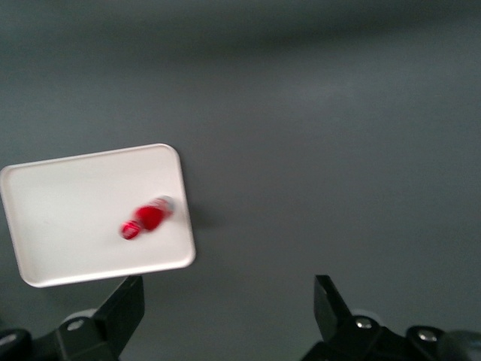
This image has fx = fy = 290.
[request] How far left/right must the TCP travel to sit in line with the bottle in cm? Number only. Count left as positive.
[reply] 15.8
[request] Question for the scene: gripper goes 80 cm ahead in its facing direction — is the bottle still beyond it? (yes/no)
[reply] No
